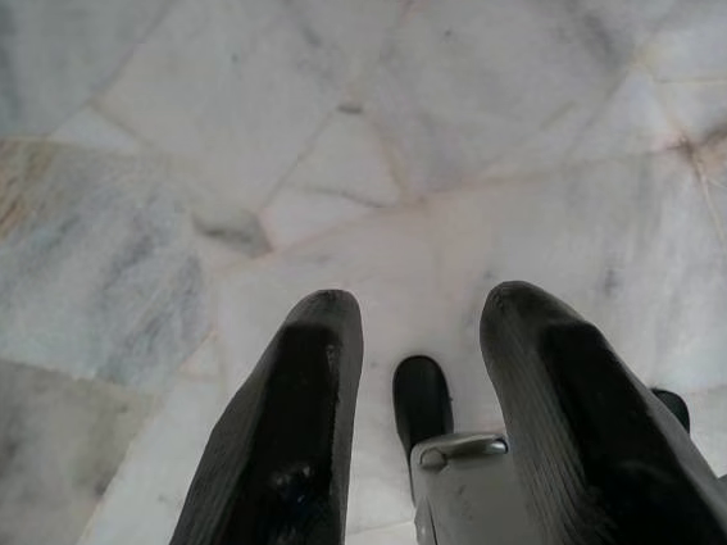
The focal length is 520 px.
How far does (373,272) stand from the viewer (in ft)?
2.34

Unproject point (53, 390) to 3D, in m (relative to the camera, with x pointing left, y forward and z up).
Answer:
(0.436, 0.739, -0.166)

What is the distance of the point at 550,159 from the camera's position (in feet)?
2.33

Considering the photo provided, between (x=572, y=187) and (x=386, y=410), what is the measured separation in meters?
0.40

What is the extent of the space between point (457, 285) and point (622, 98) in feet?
1.18

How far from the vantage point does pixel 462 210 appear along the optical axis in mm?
711

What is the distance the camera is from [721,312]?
65.7cm

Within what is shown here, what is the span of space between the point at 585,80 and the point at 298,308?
766 mm

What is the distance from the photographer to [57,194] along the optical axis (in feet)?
2.60

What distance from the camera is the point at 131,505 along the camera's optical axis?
707mm

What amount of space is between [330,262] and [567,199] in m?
0.34

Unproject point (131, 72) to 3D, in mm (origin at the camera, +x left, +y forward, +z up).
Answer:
(373, 836, 321)

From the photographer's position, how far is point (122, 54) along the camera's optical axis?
848mm

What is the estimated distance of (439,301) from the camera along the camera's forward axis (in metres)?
0.69

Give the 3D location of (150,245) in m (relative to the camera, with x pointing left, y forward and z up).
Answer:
(0.307, 0.754, 0.039)

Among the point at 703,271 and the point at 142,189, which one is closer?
the point at 703,271

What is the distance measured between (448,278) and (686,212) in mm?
337

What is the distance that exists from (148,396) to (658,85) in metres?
0.84

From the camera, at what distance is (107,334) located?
0.74 metres
